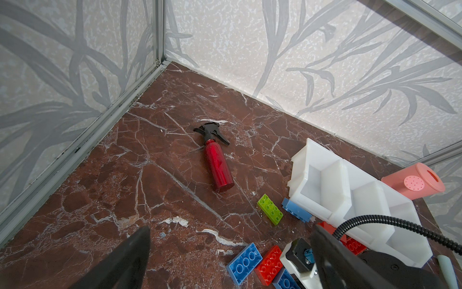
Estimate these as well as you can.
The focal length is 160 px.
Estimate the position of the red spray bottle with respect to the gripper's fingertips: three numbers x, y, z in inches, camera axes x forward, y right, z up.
(10.6, -0.8, -0.3)
